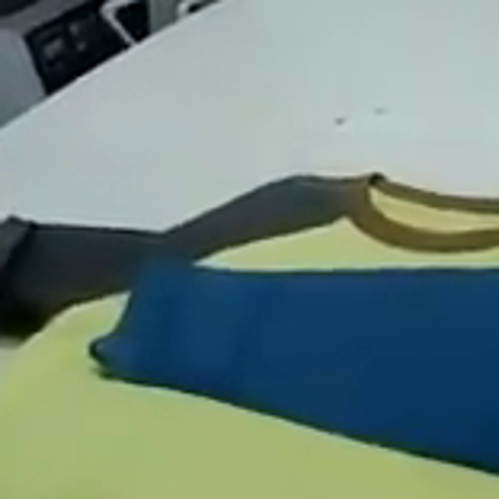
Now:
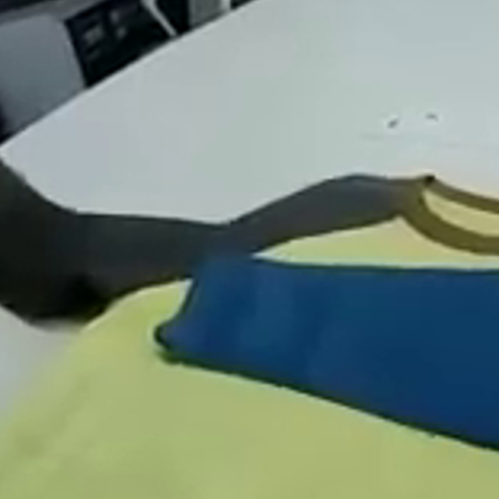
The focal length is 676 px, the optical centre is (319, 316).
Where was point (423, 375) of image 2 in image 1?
[367, 383]
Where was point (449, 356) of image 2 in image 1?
[394, 362]
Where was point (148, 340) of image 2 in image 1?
[85, 356]
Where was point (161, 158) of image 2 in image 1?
[108, 169]
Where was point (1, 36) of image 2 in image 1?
out of view
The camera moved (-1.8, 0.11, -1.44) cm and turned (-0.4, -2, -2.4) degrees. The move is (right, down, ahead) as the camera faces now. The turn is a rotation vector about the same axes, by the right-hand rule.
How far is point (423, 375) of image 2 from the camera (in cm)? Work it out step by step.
Match in image 1: (367, 383)
Lens distortion: small
Corrected for the turn = (367, 383) rotated by (0.4, 2, 2.4) degrees = (388, 381)
Disparity in x = 388 - 423 = -35 px
Pixels from centre = 388 - 319 = 69 px
Depth = (focal length * move right - pixels from centre * move ahead) / disparity = (676 * (-1.8) - 69 * (-1.44)) / (-35) = (-1216.8 - (-99.36)) / (-35) = -1117.44 / (-35) = 31.9 cm
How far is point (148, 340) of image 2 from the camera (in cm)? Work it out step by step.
Match in image 1: (85, 356)
Lens distortion: too large to triangulate
Depth: about 37.3 cm
